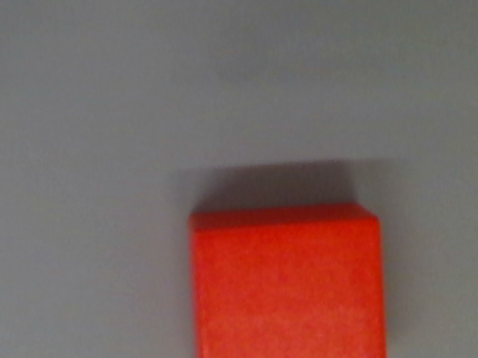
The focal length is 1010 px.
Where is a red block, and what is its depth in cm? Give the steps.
Position in the image: (288, 278)
Endpoints: (195, 311), (381, 298)
Span in the image = √((381 − 195)² + (311 − 298)²) = 186 px
Real span ≈ 4.5 cm
Distance from the camera = focal length × real span / span in the image = 1010 × 4.5 / 186 = 24.4 cm
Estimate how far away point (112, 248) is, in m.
0.265
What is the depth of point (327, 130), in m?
0.263
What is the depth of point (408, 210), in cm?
26.5
